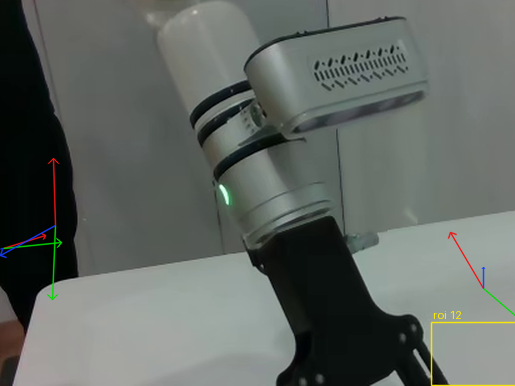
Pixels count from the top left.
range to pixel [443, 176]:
1.45 m
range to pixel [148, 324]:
0.64 m
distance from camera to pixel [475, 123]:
1.30 m
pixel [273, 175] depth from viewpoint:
0.39 m
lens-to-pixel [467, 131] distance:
1.34 m
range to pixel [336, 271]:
0.39 m
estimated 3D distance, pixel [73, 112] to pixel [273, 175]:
1.52 m
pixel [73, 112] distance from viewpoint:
1.84 m
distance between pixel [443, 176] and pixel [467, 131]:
0.14 m
